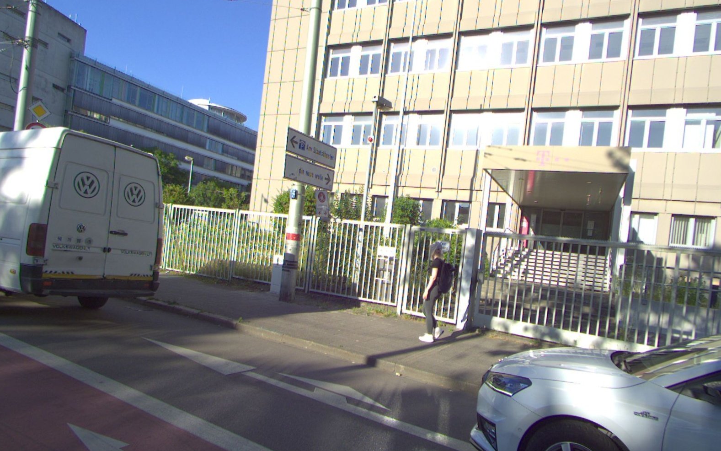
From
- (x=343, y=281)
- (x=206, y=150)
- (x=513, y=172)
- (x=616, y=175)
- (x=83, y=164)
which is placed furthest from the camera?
(x=206, y=150)

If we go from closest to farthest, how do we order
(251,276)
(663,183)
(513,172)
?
(251,276), (513,172), (663,183)

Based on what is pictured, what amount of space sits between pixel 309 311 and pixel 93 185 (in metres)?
4.74

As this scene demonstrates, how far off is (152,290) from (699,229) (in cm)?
2495

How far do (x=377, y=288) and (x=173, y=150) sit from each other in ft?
237

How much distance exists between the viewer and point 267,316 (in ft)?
27.6

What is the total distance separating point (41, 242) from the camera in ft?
18.3

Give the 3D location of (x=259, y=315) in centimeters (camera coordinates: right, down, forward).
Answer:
(-191, 165, 847)

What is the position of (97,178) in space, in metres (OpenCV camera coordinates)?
(-3.59, -0.61, 6.24)

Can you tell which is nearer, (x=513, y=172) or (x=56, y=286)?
(x=56, y=286)

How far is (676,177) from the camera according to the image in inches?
879

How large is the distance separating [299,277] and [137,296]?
5.35 meters

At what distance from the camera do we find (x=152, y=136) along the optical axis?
71.1 m

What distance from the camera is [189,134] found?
253 ft

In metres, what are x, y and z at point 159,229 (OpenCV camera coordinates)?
(-3.12, 0.07, 7.05)

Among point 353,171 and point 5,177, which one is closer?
point 5,177

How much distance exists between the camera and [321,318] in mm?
8708

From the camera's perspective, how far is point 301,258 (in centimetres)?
1192

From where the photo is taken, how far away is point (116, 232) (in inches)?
255

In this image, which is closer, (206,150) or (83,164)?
(83,164)

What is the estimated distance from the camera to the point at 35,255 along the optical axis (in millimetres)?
5582

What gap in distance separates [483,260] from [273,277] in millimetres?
5250

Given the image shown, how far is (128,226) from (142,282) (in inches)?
32.6
